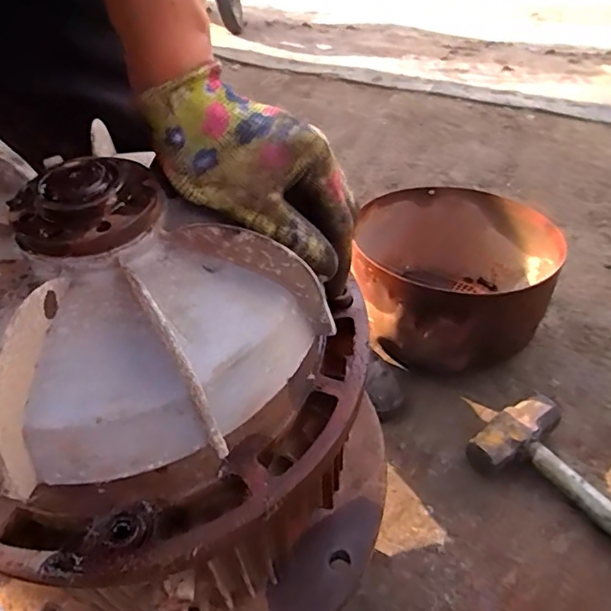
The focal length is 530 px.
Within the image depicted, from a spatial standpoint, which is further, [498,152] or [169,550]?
[498,152]

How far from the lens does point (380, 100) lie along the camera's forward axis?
1.720 meters

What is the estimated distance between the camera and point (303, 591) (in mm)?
435

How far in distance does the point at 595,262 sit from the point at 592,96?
95.8cm

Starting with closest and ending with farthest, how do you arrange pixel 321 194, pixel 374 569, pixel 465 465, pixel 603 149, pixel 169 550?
pixel 169 550, pixel 321 194, pixel 374 569, pixel 465 465, pixel 603 149

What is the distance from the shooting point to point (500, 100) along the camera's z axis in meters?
1.702

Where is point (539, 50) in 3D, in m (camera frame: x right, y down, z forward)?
(0.893, -0.972, 2.042)

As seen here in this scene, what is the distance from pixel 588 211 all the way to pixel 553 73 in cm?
91.9

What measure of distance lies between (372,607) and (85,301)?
0.482 metres

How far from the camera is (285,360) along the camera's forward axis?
293 millimetres

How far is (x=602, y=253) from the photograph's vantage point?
3.531 ft

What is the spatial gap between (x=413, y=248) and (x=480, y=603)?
2.106 feet

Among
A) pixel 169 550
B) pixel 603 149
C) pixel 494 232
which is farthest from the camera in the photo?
pixel 603 149

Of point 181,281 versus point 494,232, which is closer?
point 181,281

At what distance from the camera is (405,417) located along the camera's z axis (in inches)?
30.74

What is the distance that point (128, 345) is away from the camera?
0.861 ft

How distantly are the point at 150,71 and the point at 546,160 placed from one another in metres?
1.339

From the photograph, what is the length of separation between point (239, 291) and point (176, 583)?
0.682 ft

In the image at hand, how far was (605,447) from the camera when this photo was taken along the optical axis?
28.16 inches

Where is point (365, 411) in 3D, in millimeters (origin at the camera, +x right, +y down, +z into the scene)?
(61, 108, 545)

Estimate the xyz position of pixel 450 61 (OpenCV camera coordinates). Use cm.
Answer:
(55.0, -92.6, 202.9)

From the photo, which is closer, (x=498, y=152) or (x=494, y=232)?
(x=494, y=232)

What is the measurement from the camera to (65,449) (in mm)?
251
